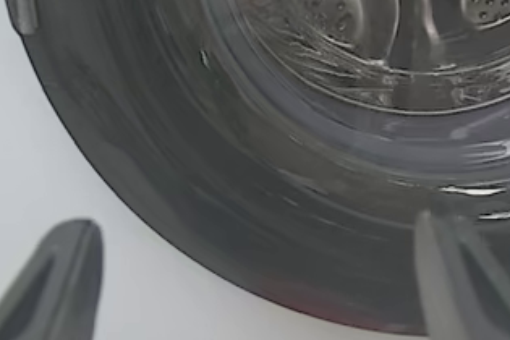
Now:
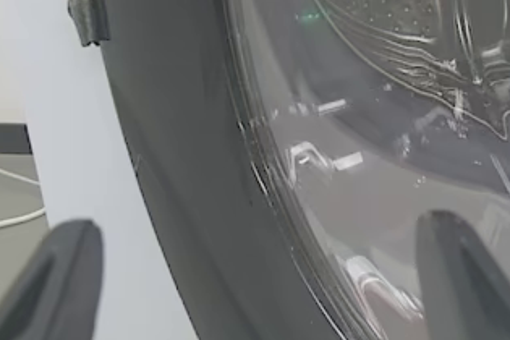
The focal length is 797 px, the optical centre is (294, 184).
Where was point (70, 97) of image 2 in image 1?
out of view
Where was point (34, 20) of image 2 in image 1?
out of view
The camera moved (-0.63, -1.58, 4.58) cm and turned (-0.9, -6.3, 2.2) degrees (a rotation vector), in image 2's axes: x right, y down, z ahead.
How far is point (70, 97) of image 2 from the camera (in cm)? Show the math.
Match in image 1: out of view, so can't triangulate
Depth by eye ~ 45.6 cm
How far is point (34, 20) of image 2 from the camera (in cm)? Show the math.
Match in image 1: out of view, so can't triangulate
Depth by eye ~ 43.1 cm
